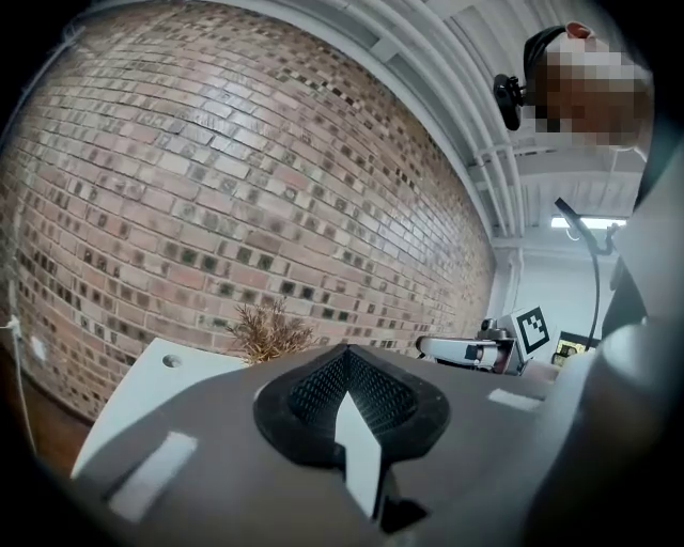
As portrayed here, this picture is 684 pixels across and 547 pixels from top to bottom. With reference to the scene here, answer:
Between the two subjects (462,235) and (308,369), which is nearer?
(308,369)

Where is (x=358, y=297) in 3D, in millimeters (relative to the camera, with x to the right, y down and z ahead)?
(62, 120, 699)

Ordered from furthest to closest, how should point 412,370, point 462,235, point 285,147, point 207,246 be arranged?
point 462,235 → point 285,147 → point 207,246 → point 412,370

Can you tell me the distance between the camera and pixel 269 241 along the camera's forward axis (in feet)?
1.598

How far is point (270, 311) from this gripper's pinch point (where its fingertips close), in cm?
48.4

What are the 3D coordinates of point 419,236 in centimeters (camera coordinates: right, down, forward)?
(44.6, -20.1, 89.6)

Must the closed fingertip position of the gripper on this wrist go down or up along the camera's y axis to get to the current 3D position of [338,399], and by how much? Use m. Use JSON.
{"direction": "down", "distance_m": 0.029}

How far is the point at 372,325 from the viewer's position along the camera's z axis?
0.764 m

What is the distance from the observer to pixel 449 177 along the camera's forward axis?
1085 millimetres

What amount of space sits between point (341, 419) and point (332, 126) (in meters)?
1.045

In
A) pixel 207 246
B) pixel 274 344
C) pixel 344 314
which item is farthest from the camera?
pixel 344 314

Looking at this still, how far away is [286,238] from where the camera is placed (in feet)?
1.689

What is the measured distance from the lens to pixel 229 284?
17.05 inches

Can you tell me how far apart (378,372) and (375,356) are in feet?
0.060

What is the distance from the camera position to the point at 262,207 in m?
0.461

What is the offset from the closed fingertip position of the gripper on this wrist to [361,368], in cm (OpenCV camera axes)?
(0.2, 0.4, -2.4)

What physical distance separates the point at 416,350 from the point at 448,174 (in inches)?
55.57

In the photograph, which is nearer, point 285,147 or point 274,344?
point 274,344

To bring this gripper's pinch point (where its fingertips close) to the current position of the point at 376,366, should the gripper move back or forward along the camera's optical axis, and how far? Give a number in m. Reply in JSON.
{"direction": "back", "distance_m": 0.035}

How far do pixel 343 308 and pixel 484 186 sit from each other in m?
2.128

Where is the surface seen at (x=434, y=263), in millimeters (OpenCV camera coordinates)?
(616, -48, 1018)

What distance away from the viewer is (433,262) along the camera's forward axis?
1.009m

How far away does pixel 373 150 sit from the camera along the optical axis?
2.170ft

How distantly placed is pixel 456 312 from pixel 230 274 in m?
1.777

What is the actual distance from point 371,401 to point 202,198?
59.4 centimetres

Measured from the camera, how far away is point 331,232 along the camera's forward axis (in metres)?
0.599
